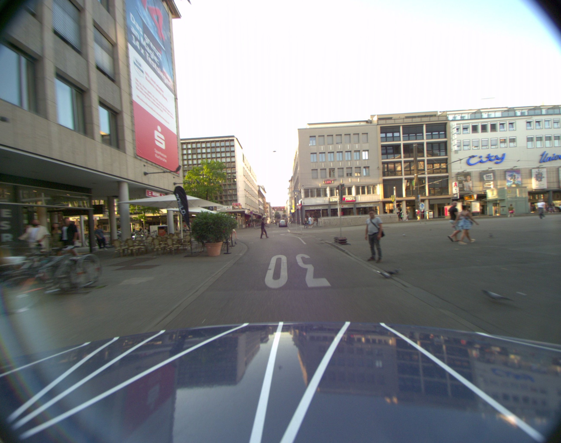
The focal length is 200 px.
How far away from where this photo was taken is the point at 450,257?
259 inches

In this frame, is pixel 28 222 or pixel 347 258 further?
pixel 28 222

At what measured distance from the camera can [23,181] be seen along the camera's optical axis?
8696 millimetres

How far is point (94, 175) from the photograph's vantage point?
8569 mm

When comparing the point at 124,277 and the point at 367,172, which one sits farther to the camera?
the point at 367,172

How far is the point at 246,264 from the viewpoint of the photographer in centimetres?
752

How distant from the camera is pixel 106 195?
1371 centimetres

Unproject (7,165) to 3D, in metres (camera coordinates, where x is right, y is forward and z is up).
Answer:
(-9.34, 6.71, 1.98)

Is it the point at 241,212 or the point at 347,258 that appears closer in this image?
the point at 347,258

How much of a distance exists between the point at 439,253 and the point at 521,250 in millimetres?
2414

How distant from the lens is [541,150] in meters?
37.5

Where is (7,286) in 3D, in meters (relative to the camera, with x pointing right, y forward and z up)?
(-4.67, 3.35, -1.06)

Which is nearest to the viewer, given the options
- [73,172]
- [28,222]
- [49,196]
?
[73,172]

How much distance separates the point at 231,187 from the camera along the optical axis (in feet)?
125

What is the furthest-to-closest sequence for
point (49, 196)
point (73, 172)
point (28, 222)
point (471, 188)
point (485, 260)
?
point (471, 188)
point (49, 196)
point (28, 222)
point (73, 172)
point (485, 260)

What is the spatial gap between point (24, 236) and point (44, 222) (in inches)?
153

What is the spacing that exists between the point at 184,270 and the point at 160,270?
0.90m

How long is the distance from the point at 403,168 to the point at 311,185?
1777 centimetres

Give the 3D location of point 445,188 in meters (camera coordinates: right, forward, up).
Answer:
(31.49, 37.78, 6.80)

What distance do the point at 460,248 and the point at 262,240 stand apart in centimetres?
1147

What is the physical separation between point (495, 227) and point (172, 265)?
19.0 metres

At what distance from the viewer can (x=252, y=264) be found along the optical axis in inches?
290

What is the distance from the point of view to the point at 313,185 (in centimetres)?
3779
